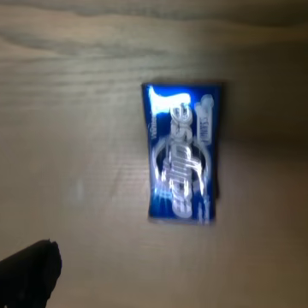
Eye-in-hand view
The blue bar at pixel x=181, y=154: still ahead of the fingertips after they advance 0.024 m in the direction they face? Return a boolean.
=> true
